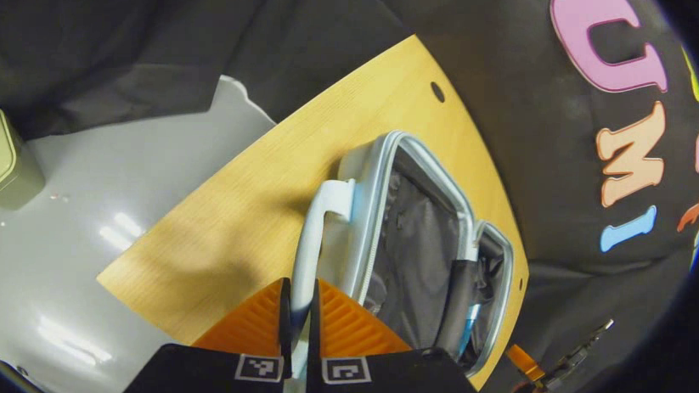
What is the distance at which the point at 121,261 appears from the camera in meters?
0.12

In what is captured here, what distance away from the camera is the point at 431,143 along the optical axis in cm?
43.9

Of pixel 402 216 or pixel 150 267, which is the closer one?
pixel 150 267

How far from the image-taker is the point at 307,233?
141 millimetres

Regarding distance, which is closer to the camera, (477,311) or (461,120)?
(477,311)

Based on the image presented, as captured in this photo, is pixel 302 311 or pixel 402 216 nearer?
pixel 302 311

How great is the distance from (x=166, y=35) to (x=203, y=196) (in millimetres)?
579

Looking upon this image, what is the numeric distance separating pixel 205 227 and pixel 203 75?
2.469 ft

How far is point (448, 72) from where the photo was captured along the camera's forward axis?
0.59m

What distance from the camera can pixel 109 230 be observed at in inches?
21.38

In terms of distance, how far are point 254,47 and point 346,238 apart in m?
0.82

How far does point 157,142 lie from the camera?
677 mm

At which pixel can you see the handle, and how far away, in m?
[316,229], 0.143 m

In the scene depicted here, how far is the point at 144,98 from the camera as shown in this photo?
22.67 inches

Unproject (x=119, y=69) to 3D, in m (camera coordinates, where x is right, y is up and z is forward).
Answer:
(-0.538, 0.341, 0.403)

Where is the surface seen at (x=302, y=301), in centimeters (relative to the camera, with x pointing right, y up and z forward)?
(-2.1, -5.8, 12.2)

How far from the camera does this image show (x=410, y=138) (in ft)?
0.77

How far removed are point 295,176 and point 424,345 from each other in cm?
24.7
